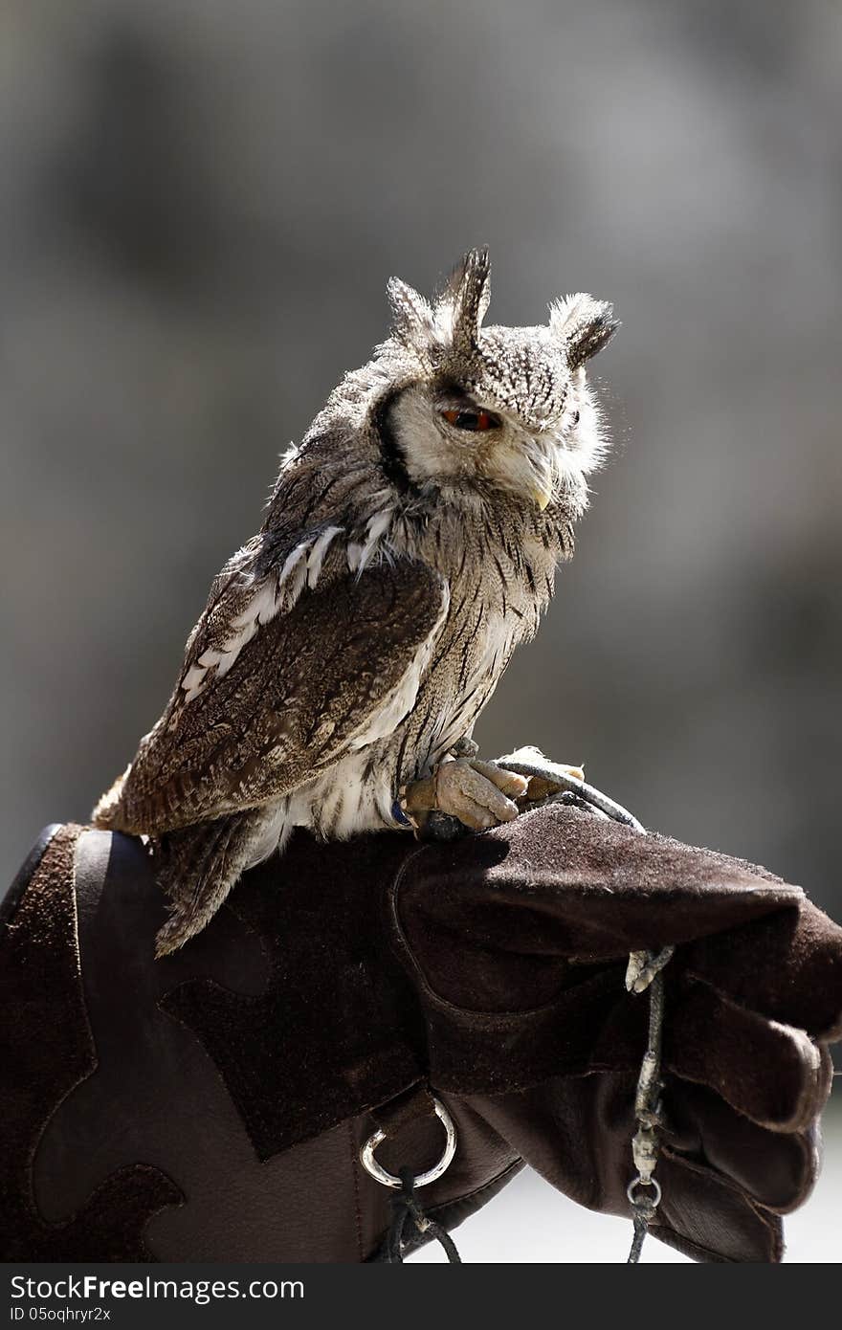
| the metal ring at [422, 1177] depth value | 18.2 inches |
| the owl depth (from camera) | 19.2 inches |
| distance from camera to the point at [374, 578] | 19.4 inches |
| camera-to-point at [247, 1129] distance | 17.8 inches |
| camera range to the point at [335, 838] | 19.8 inches |
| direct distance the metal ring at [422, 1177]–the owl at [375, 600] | 6.4 inches |
